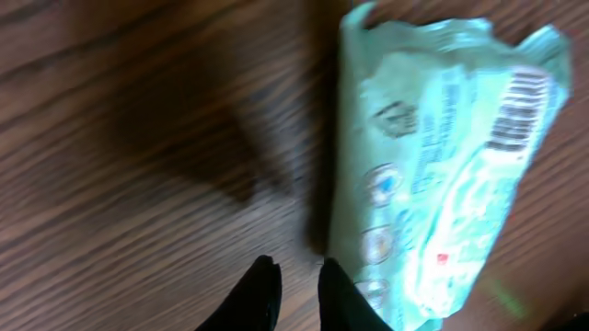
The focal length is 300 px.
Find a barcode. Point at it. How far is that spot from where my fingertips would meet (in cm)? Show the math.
Where the fingertips would meet: at (292, 271), depth ~ 9.5 cm
Barcode: at (518, 119), depth ~ 8.7 cm
Forward = object depth - fingertip depth = 8.7 - 9.5 = -0.8 cm
Right of the fingertips ~ 6.6 cm
Down from the fingertips ~ -4.7 cm
Distance = sqrt(forward**2 + right**2 + down**2) = sqrt((-0.8)**2 + 6.6**2 + (-4.7)**2) = 8.1 cm
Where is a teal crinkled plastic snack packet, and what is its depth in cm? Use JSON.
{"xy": [453, 99], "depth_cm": 7.9}
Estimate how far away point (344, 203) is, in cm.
9.6
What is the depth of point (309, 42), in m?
0.086
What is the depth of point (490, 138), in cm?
8.7
